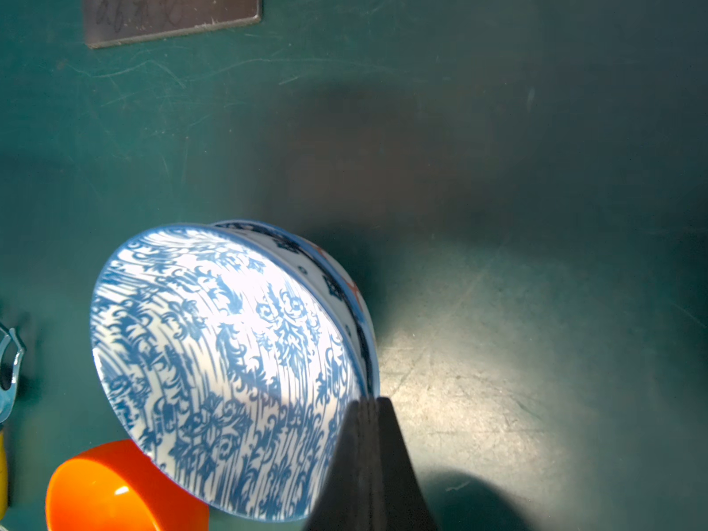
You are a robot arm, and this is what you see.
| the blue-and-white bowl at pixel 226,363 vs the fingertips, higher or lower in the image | higher |
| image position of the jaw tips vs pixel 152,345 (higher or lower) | lower |
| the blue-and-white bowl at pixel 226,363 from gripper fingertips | 4 inches |
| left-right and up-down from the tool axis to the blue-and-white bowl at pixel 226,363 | 3 inches left, 1 inch down |
